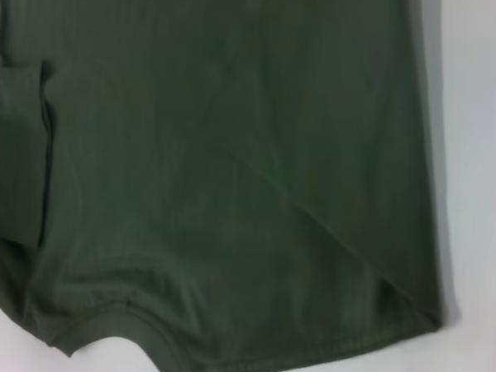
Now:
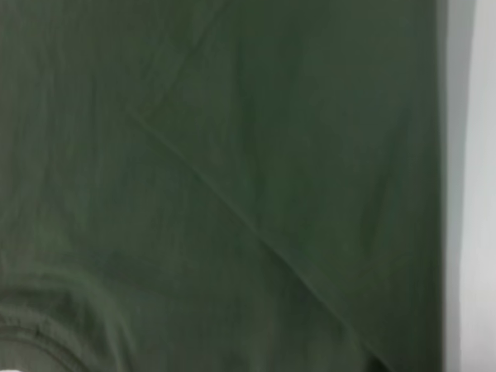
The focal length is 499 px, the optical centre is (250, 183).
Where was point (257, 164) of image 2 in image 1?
[283, 144]
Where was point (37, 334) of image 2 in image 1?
[128, 303]
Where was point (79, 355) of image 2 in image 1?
[162, 315]
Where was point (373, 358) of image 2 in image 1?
[381, 279]
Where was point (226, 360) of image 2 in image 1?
[273, 301]
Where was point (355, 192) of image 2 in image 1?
[358, 153]
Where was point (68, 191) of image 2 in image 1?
[143, 188]
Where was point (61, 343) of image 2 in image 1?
[148, 308]
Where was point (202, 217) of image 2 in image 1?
[245, 192]
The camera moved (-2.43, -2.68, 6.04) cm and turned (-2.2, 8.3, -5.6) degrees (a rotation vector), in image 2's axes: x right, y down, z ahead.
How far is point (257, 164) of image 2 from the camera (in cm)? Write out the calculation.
Match in image 1: (283, 144)
Lens distortion: small
Without the rotation = (283, 144) rotated by (2.2, -8.3, 5.6) degrees = (215, 125)
Parallax in x = 215 − 257 = -42 px
Pixels from centre = 215 − 250 = -35 px
Depth = (focal length × move right − pixels from centre × move ahead) ÷ parallax = (499 × (-2.43) − (-35) × 6.04) ÷ (-42) = (-1212.57 − (-211.4)) ÷ (-42) = -1001.17 ÷ (-42) = 23.8 cm
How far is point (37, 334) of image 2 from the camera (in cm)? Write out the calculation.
Match in image 1: (128, 303)
Lens distortion: small
Without the rotation = (128, 303) rotated by (2.2, -8.3, 5.6) degrees = (39, 272)
Parallax in y = 272 − 334 = -62 px
Pixels from centre = 272 − 183 = 89 px
Depth = (focal length × move down − pixels from centre × move ahead) ÷ parallax = (499 × (-2.68) − 89 × 6.04) ÷ (-62) = (-1337.32 − 537.56) ÷ (-62) = -1874.88 ÷ (-62) = 30.2 cm
